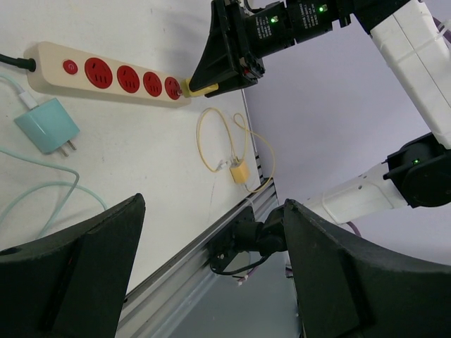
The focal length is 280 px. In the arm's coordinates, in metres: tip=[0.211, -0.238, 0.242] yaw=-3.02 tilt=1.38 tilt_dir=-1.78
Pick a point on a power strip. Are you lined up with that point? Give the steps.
Power strip: at (69, 72)
Going straight down, the gripper lands at: (14, 223)
Offset right in the picture ~ 0.003 m
Offset up in the picture ~ 0.161 m
Picture right, in the arm's axes = (cos(yaw), sin(yaw)) = (cos(-3.02), sin(-3.02)) = (-0.993, -0.121)
Picture up, in the arm's axes = (-sin(yaw), cos(yaw)) = (0.121, -0.993)
Move = offset right * picture right + offset up * picture up = 0.003 * (-0.993, -0.121) + 0.161 * (0.121, -0.993) = (0.017, -0.160) m
New position = tip + move = (0.211, -0.238) + (0.017, -0.160) = (0.228, -0.398) m
Distance to move = sqrt(0.017**2 + (-0.160)**2) = 0.161 m
Lined up (within 0.02 m)? 0.161 >= 0.02, so no
